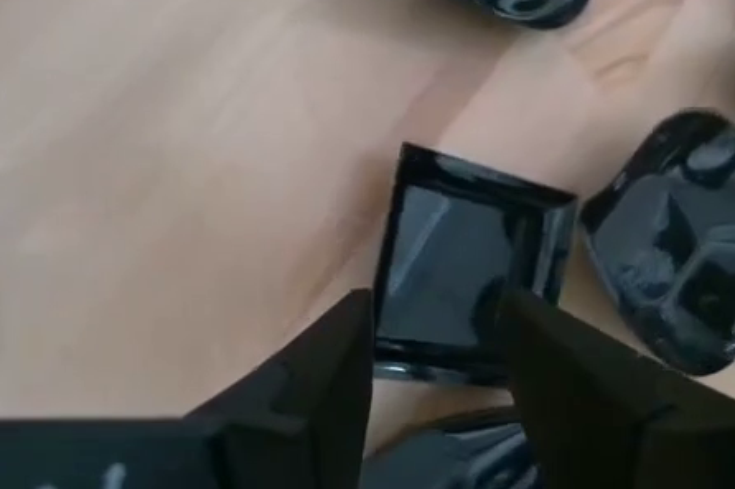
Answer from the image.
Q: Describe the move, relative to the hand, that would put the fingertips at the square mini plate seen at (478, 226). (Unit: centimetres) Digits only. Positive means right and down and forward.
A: [+1.5, +0.0, +5.3]
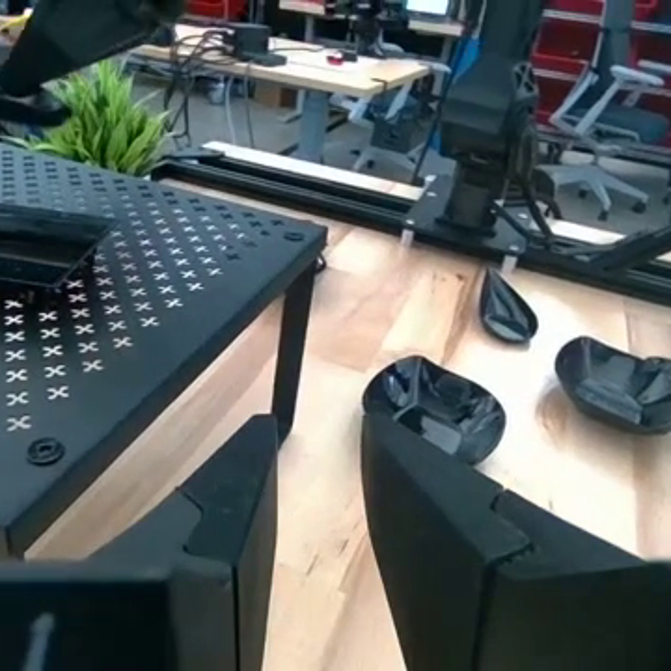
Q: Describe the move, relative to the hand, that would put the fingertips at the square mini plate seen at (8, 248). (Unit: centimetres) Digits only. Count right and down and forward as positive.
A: [-11.8, -0.6, +14.9]
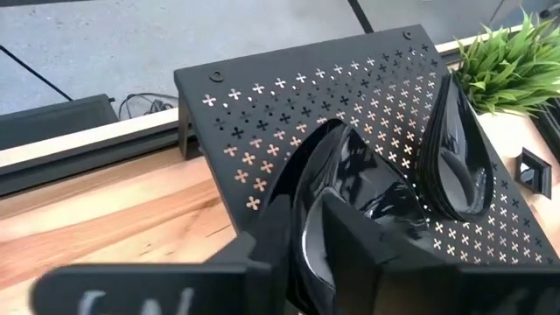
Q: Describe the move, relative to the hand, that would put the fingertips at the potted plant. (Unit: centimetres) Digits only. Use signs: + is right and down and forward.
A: [+22.2, -4.1, +20.5]
